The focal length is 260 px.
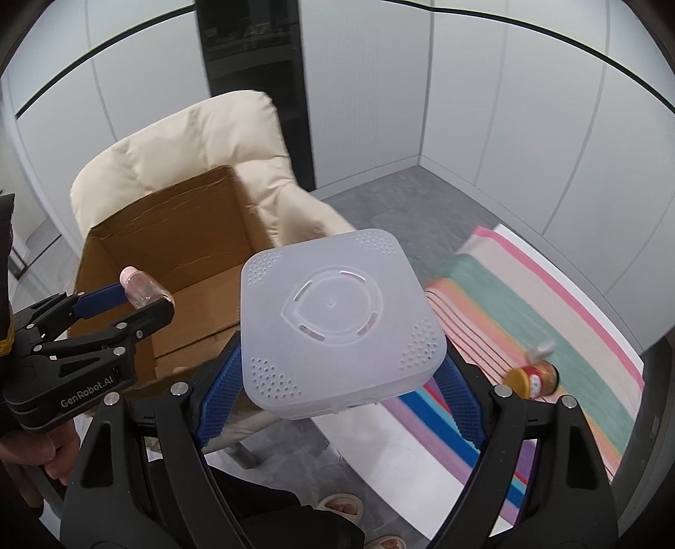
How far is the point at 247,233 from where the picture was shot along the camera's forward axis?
1.512 feet

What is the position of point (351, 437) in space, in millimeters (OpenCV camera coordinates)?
(15, 211, 270)

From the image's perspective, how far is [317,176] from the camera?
120.7 centimetres

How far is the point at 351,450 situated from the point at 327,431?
40 millimetres

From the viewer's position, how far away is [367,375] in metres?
0.090

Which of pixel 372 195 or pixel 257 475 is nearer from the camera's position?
pixel 257 475

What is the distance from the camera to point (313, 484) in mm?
533

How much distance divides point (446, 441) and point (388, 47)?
1.386m

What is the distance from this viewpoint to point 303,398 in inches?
3.37

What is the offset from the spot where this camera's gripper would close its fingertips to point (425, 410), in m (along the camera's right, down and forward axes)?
(0.111, 0.149, 0.154)

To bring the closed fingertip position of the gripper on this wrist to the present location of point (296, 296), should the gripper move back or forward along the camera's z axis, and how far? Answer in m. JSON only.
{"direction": "back", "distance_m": 0.021}

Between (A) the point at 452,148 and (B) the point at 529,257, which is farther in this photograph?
(A) the point at 452,148

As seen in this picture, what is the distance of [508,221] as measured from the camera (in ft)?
3.782

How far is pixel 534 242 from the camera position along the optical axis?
3.458 feet

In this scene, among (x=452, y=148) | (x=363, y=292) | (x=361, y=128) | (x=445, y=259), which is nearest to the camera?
(x=363, y=292)

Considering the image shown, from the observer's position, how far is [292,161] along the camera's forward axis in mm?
1072

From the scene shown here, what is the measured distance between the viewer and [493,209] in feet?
3.959

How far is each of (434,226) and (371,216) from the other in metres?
0.312

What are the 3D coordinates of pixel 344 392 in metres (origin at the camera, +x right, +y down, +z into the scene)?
(0.002, 0.046, 0.087)

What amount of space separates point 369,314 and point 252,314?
49mm

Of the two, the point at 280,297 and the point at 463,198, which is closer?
the point at 280,297

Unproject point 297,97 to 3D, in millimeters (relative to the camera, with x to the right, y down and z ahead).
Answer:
(-164, -674, 870)

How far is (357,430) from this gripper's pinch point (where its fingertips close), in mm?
222

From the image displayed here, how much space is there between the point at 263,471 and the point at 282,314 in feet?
2.481

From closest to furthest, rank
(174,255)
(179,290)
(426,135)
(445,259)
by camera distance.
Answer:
1. (174,255)
2. (179,290)
3. (445,259)
4. (426,135)

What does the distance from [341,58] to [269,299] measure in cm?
113.1

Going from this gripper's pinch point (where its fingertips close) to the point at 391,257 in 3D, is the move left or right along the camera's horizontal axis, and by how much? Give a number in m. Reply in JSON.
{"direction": "right", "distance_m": 0.023}
